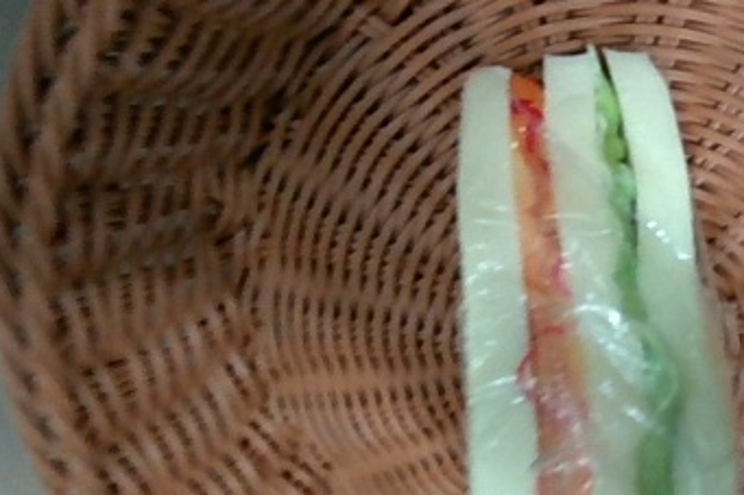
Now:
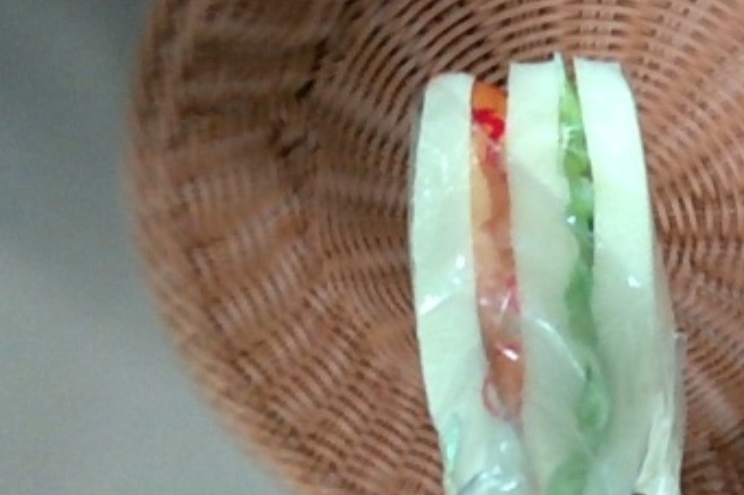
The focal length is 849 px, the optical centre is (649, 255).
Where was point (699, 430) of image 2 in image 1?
out of view
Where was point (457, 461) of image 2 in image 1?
moved
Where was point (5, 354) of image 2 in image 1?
out of view
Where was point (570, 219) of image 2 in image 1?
moved
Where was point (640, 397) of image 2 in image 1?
moved
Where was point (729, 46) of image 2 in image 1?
out of view
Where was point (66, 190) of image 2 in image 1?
out of view
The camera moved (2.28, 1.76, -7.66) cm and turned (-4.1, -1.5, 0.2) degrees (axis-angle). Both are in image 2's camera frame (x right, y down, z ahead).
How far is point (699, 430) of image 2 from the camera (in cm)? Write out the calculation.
Same point in image 1: out of view, so can't triangulate
Estimated depth ≈ 34.6 cm
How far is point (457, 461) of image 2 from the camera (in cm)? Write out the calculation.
Same point in image 1: it moved, so can't triangulate
Estimated depth ≈ 13.8 cm
